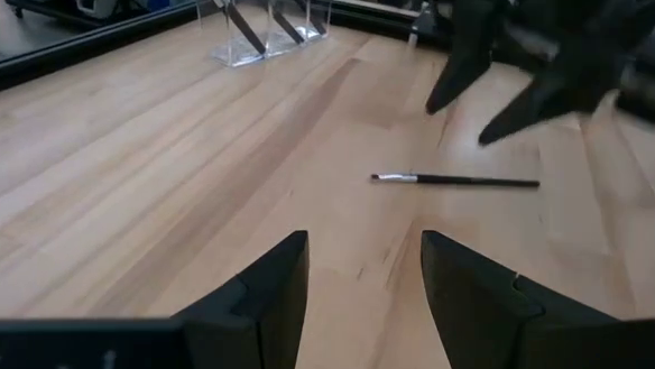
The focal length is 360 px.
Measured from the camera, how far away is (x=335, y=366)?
17.3 cm

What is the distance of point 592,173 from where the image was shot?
322 millimetres

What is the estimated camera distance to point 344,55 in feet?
1.596

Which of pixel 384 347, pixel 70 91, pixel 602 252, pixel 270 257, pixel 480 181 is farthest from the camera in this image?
pixel 70 91

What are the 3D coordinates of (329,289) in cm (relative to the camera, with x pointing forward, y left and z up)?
(20.6, -0.1, -6.0)

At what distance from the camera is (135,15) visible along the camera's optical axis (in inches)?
105.94

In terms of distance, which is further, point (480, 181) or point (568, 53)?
point (480, 181)

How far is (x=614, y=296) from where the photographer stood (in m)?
0.219

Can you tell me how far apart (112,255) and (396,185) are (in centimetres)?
19.7

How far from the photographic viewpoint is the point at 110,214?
234mm

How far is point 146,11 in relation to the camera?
277.5 cm

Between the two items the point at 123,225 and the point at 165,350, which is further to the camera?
the point at 123,225

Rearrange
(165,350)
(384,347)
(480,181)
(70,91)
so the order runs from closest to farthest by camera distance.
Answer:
(165,350), (384,347), (480,181), (70,91)

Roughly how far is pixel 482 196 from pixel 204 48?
14.78 inches

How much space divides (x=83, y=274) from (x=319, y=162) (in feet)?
0.572

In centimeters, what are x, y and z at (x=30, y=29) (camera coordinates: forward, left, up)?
(264.9, 215.1, 112.3)

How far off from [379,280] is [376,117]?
7.70 inches

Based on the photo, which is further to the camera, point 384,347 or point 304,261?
point 384,347

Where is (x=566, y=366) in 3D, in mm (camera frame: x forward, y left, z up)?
(49, -33, -25)

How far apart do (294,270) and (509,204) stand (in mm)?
246

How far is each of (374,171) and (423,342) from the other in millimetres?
144

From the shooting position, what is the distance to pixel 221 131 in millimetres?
319

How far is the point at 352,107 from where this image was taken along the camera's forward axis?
376mm
